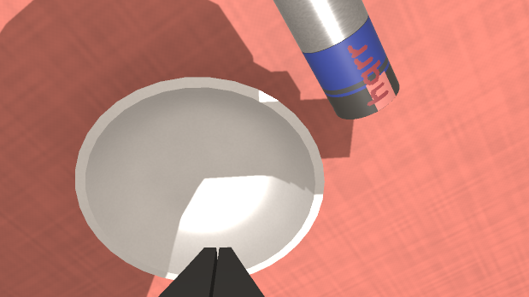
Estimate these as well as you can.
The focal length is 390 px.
what in-plane offset gets the end effector aligned with the battery in the wrist cam view
(Unit: centimetres) Move the gripper 2.5 centimeters to the right and 5.8 centimeters up.
lateral offset of the bowl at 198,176 from the gripper fingers? (Unit: centimetres) That's 1.1 centimeters to the left.
How long is a straight line from the fingertips to the point at 41,45? (Unit: centimetres) Roughly 8.4 centimeters.
Looking down the gripper's axis, how far ahead of the tips is the bowl? (Unit: centimetres) Looks like 4.4 centimeters.
